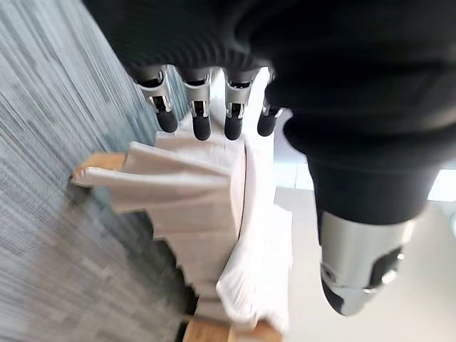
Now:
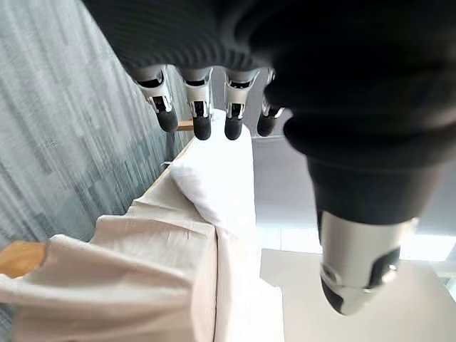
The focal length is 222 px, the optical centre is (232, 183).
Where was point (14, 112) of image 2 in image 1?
[79, 47]
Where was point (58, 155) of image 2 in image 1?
[112, 87]
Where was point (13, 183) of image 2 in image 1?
[88, 108]
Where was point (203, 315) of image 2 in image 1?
[237, 199]
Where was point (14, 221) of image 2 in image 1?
[92, 138]
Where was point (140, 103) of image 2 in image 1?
hidden
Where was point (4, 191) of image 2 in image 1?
[83, 114]
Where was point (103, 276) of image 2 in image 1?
[169, 169]
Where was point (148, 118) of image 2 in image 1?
hidden
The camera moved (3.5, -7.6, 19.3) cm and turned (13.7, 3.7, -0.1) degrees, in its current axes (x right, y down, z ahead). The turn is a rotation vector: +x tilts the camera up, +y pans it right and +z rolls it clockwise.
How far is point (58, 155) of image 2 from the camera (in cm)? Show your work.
Same point in image 1: (112, 87)
Lens distortion: small
With the camera's turn undone = (112, 87) rotated by (-13.7, -3.7, 0.1) degrees = (102, 143)
Shift in x = 102 - 58 = 44 px
Pixels from centre = 102 - 232 = -130 px
Depth = (focal length * move right - pixels from centre * move ahead) / shift = (222 * 3.5 - (-130) * 19.3) / 44 = (777 - (-2509)) / 44 = 3286 / 44 = 74.7 cm
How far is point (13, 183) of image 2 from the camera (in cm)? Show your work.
Same point in image 1: (88, 108)
Lens distortion: small
With the camera's turn undone = (88, 108) rotated by (-13.7, -3.7, 0.1) degrees = (75, 161)
Shift in x = 75 - 13 = 62 px
Pixels from centre = 75 - 232 = -157 px
Depth = (focal length * move right - pixels from centre * move ahead) / shift = (222 * 3.5 - (-157) * 19.3) / 62 = (777 - (-3030.1)) / 62 = 3807.1 / 62 = 61.4 cm
